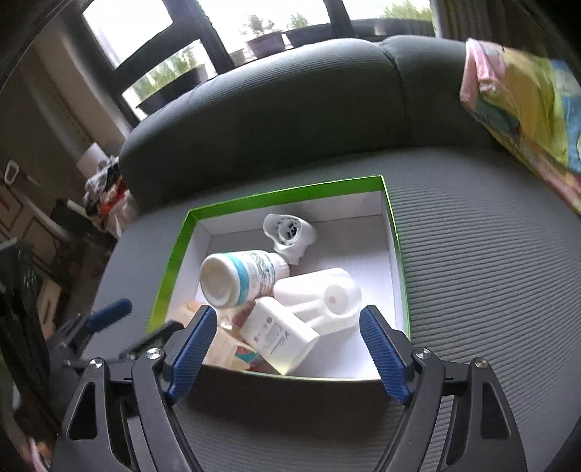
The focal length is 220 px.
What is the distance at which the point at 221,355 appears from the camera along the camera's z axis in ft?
0.55

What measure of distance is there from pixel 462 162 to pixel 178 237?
0.48m

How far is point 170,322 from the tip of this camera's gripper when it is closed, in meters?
0.08

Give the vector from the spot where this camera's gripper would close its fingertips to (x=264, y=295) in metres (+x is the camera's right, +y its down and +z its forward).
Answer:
(-0.024, 0.008, 0.080)

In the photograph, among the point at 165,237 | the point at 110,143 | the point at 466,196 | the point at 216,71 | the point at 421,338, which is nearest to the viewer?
the point at 421,338

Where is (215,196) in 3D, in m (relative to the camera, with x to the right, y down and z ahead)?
(-0.148, -0.106, 0.434)

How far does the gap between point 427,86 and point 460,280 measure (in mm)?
351

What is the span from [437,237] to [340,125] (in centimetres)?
27.3

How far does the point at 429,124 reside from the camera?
0.32 metres

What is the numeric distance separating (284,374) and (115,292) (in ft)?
1.46

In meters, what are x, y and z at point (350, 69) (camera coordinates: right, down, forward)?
(0.115, -0.329, 0.304)

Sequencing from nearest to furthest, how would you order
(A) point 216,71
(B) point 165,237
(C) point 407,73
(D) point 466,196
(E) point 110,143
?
(D) point 466,196, (C) point 407,73, (B) point 165,237, (A) point 216,71, (E) point 110,143

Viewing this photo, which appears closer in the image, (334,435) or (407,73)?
(334,435)

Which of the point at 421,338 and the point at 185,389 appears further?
the point at 421,338

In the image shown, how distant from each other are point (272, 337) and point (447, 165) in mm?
371

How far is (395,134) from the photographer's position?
36.0cm

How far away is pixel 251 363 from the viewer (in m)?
0.18

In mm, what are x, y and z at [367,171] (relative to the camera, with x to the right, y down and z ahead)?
(129, -126, 337)

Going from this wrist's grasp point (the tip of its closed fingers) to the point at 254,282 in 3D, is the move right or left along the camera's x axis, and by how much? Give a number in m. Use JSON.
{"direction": "left", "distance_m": 0.031}

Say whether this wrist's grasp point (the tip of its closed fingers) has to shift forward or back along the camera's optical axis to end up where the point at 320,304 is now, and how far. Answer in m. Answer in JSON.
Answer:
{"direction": "forward", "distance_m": 0.063}

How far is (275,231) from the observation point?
271 millimetres

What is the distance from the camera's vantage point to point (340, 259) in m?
0.26

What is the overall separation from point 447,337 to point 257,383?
205 mm

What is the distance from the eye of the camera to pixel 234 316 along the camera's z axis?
19.9 centimetres

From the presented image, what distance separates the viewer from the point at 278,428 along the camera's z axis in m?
0.18

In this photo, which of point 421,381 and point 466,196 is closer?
point 421,381

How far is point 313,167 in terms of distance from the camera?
395mm
